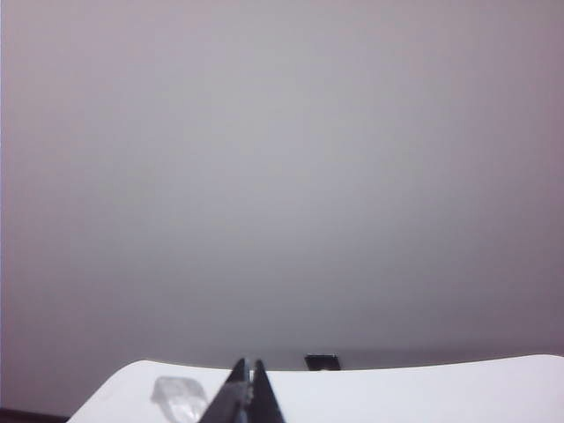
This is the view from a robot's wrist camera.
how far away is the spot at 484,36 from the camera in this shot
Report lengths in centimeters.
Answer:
62.2 cm
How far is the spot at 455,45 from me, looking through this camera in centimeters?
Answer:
64.2 cm
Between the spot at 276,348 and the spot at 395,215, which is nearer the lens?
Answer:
the spot at 395,215
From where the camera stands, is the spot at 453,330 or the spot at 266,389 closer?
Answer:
the spot at 266,389
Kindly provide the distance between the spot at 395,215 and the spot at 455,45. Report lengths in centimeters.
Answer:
31.9 cm
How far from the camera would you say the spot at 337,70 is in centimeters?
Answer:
72.0 cm
